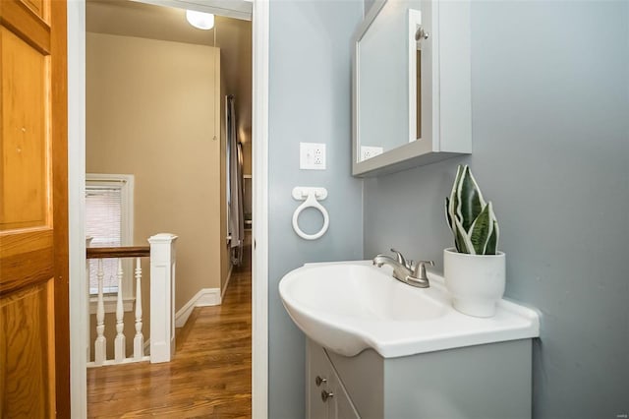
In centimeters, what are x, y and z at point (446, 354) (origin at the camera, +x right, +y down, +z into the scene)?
(23, 26, 46)

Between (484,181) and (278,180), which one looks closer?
(484,181)

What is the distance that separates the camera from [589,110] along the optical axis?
441 mm

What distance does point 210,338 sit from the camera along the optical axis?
2.09 m

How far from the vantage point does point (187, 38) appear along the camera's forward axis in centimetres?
257

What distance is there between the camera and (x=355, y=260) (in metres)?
1.24

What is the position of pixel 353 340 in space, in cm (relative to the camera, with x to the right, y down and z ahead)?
(7, 24, 47)

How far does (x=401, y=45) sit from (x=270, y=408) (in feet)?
4.94

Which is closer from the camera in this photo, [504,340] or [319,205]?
[504,340]

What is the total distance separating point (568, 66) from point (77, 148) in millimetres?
1515

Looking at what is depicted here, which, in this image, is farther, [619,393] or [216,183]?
[216,183]

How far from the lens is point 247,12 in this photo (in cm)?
118

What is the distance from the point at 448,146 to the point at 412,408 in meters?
0.58

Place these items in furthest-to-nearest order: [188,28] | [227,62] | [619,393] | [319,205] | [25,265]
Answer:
[227,62] > [188,28] > [319,205] > [25,265] > [619,393]

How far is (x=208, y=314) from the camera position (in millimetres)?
2576

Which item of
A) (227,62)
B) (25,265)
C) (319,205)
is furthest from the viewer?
(227,62)

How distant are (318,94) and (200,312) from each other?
2.43m

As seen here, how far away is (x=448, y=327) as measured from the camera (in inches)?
18.8

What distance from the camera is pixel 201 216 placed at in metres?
2.75

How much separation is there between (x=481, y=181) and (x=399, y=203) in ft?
1.15

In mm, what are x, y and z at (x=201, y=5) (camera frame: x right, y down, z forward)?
(-498, -902, 1140)

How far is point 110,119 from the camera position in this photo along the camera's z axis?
8.25 feet

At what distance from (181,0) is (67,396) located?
64.6 inches
